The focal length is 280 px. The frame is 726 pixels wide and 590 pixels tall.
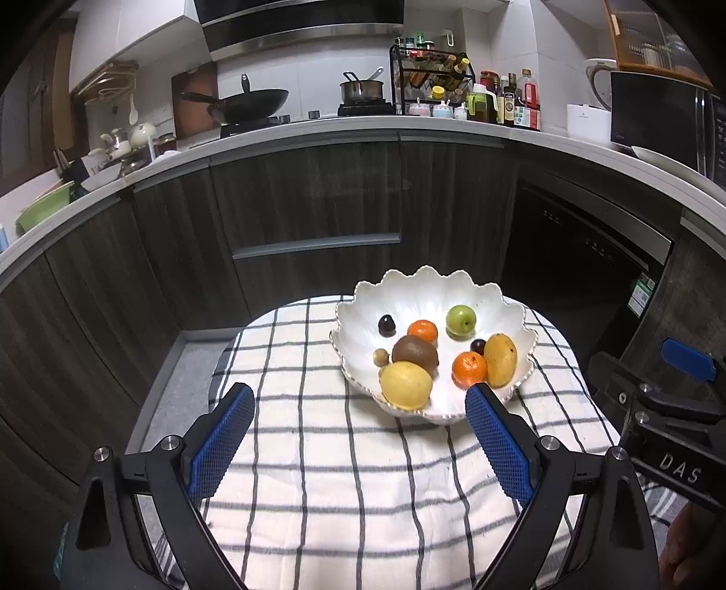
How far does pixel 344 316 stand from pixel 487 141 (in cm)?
75.5

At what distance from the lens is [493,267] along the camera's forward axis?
99.6cm

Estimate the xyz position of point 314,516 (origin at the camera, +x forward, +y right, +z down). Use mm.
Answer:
(230, -48, 217)

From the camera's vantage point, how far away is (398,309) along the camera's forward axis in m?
0.466

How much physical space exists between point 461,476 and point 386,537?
10.7 cm

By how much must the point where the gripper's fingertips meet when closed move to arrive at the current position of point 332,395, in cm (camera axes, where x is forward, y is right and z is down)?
(23.4, -3.7, 8.1)

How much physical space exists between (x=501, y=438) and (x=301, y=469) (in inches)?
10.63

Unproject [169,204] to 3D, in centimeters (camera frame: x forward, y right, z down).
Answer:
(75.0, -65.8, -36.2)

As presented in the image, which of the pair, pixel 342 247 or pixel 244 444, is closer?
pixel 244 444

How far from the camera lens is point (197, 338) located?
112.3 centimetres

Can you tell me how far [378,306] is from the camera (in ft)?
1.489

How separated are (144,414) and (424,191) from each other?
1.266 metres

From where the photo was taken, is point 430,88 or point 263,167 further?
point 430,88

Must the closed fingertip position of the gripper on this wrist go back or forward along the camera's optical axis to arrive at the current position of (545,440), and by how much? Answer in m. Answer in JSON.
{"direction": "back", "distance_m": 0.065}

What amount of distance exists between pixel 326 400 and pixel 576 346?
26.05 inches

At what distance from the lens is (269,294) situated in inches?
39.83

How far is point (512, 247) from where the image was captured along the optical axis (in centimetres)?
86.9

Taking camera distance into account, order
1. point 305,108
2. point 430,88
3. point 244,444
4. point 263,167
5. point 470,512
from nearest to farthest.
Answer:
point 470,512, point 244,444, point 263,167, point 430,88, point 305,108

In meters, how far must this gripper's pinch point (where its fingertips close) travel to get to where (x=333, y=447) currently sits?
0.216

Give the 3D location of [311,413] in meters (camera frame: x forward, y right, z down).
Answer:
(0.340, -0.063, 0.135)

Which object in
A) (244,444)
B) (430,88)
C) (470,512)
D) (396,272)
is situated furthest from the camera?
(430,88)

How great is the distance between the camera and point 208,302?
1.015 m

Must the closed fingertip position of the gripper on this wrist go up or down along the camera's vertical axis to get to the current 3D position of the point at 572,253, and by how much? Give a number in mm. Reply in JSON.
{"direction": "up", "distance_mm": 178}

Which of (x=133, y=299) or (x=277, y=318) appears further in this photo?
(x=133, y=299)

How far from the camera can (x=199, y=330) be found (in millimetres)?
1099

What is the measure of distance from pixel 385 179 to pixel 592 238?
0.611m

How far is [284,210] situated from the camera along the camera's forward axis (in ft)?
2.716
